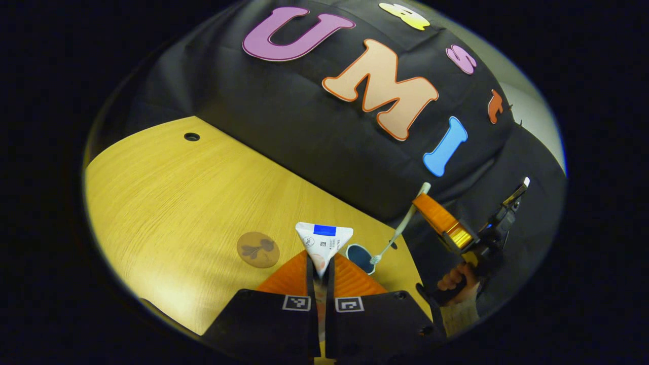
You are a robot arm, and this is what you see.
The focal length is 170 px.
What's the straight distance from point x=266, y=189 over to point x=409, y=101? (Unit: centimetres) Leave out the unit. 55.2
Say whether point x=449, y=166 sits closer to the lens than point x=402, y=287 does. no
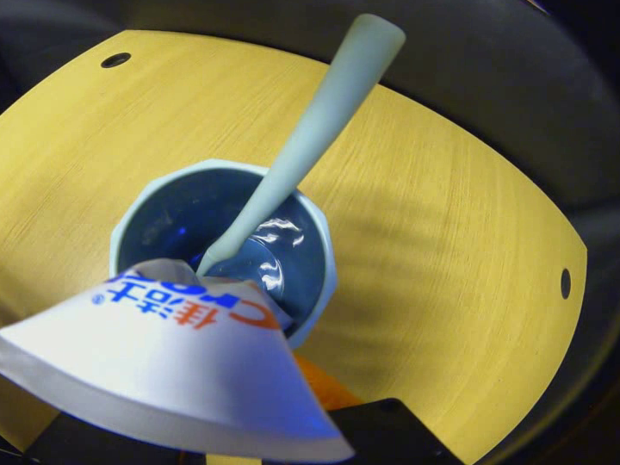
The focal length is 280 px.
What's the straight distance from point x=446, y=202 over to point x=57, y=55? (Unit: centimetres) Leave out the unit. 83.1
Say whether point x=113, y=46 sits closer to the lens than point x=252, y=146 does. no
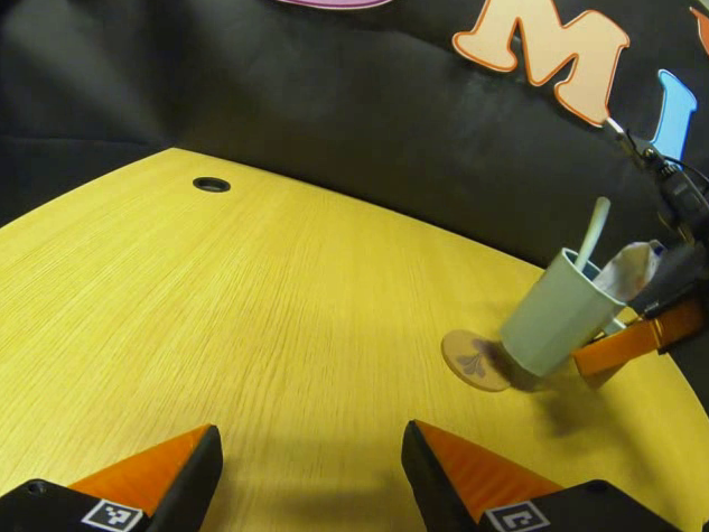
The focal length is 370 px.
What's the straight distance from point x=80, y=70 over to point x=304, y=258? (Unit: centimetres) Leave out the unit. 50.2
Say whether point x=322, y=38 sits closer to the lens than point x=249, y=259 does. no
